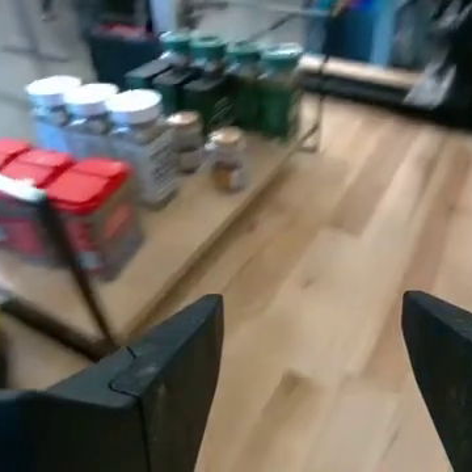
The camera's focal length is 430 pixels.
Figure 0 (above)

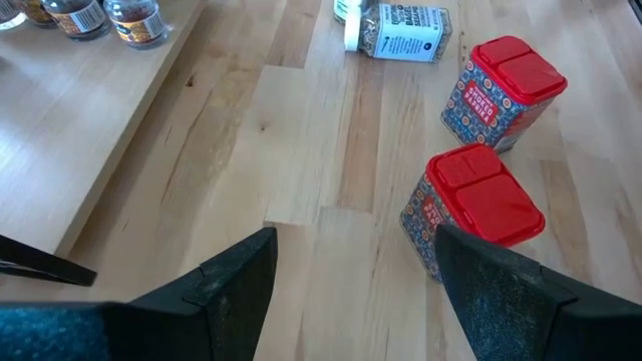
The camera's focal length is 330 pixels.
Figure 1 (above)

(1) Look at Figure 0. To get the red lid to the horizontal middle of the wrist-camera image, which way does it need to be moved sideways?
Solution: right
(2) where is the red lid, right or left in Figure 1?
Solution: right
